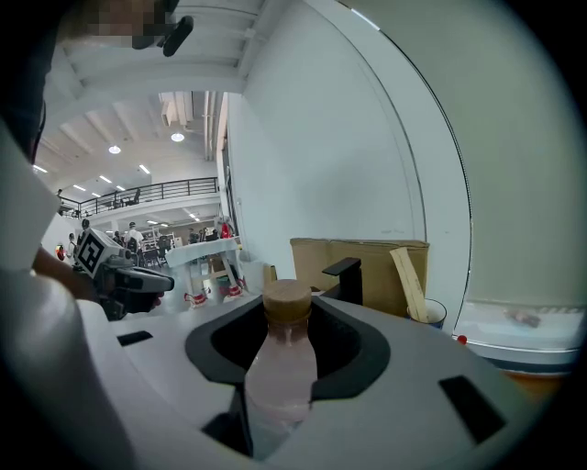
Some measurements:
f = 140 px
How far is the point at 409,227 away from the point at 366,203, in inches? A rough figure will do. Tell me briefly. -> Measured in 3D, the distance from the point at 409,227 to the point at 366,203 is 5in.
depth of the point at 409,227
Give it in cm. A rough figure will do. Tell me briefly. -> From where the picture was taken, the point at 409,227 is about 28cm away.
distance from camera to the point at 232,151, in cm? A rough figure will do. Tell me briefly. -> The z-distance from the camera to the point at 232,151 is 224cm.
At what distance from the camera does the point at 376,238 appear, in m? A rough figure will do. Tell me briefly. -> The estimated depth of the point at 376,238 from the camera is 0.36m.
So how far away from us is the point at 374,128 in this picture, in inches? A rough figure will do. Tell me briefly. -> Measured from the camera, the point at 374,128 is 12in away.
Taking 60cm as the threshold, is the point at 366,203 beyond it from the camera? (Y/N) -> N
